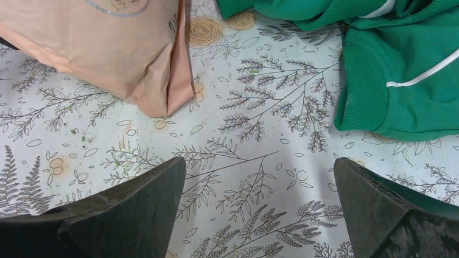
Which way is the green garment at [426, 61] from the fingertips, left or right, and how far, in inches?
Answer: right: 4 in
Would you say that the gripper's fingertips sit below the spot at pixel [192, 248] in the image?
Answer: no
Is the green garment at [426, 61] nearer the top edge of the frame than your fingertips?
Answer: yes
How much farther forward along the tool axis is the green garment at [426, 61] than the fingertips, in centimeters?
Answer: about 7 cm
